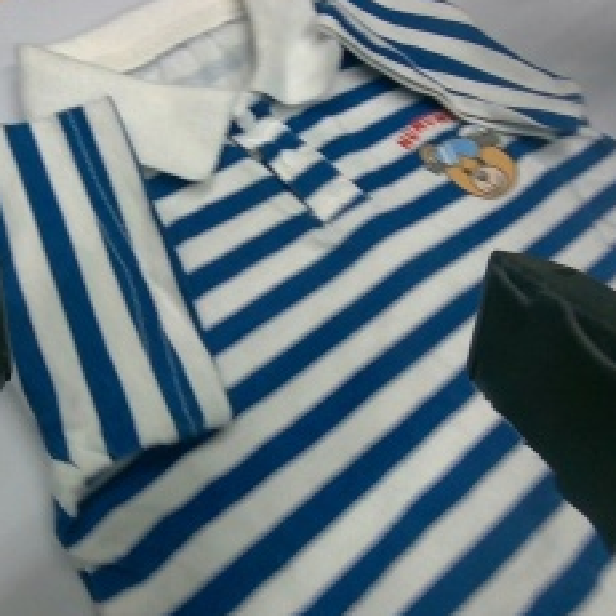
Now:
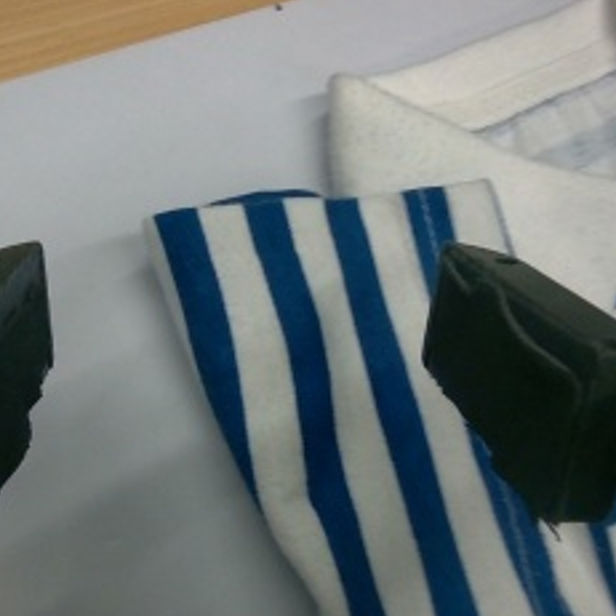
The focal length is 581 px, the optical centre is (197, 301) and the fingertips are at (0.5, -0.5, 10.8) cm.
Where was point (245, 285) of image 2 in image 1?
out of view
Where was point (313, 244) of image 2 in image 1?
out of view
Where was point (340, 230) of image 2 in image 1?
[17, 147]
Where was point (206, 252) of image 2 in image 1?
out of view
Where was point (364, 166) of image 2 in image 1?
[38, 103]
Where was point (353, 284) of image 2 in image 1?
[29, 183]
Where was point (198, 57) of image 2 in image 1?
out of view
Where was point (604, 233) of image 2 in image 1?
[204, 122]
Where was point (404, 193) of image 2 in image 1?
[57, 113]
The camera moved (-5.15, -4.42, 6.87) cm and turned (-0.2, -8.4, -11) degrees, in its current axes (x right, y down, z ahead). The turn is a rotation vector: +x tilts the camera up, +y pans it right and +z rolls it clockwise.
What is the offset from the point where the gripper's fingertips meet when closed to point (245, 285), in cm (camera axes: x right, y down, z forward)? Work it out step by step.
In image 1: out of view, so can't triangulate
Estimated depth ≈ 11.7 cm
Right of the camera = (x - centre x) * depth / focal length = (245 - 197) * 11.7 / 581 = 1.0 cm
Down from the camera = (y - centre y) * depth / focal length = (285 - 301) * 11.7 / 581 = -0.3 cm
From the fingertips = (right, down, depth) - fingertips = (1.0, -0.3, 11.7) - (0.5, -0.5, 10.8) = (0.5, 0.2, 0.9) cm
If I closed now, would that point be between the fingertips? maybe
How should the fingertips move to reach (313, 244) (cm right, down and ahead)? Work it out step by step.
In image 1: out of view, so can't triangulate
Estimated depth ≈ 12.4 cm
Right of the camera = (x - centre x) * depth / focal length = (313 - 197) * 12.4 / 581 = 2.5 cm
Down from the camera = (y - centre y) * depth / focal length = (244 - 301) * 12.4 / 581 = -1.2 cm
From the fingertips = (right, down, depth) - fingertips = (2.5, -1.2, 12.4) - (0.5, -0.5, 10.8) = (2.0, -0.7, 1.6) cm
If I closed now, would that point be between the fingertips? no
